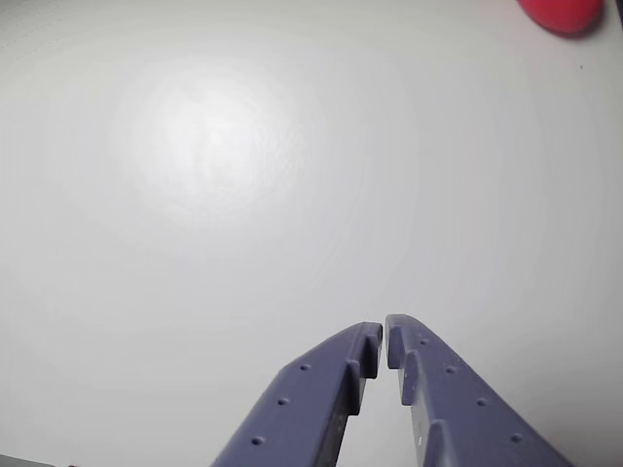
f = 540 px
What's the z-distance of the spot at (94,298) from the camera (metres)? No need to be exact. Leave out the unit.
0.29
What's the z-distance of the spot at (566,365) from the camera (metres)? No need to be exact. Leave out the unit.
0.29
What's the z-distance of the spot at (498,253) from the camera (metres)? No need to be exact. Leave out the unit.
0.30
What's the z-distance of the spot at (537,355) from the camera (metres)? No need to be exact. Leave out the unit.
0.29
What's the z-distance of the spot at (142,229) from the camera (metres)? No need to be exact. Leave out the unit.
0.29
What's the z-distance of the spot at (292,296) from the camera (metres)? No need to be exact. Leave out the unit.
0.29
